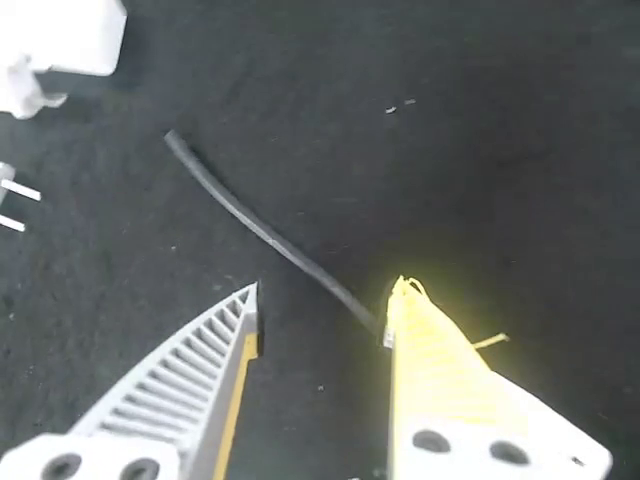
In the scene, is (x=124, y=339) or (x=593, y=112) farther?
(x=593, y=112)

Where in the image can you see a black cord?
(260, 227)

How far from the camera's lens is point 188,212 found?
0.174m

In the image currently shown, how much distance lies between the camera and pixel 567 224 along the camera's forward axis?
0.574 ft

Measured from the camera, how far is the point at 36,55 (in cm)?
17.1

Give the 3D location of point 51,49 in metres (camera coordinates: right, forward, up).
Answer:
(-0.095, 0.169, 0.068)

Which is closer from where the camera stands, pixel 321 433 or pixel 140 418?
pixel 140 418

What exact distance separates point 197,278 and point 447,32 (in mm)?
144

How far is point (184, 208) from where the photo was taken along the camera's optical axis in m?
0.174

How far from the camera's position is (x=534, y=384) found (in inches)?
6.41

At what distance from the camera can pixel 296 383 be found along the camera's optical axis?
16.2 centimetres

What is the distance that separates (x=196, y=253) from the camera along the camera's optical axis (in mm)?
170

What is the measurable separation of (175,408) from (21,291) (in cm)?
11.6

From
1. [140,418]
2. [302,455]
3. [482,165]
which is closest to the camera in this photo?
[140,418]

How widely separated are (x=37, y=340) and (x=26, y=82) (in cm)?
9.6

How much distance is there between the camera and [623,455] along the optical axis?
15.8 centimetres

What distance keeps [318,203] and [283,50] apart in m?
0.067

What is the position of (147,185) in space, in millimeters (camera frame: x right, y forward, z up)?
(-62, 175, 18)
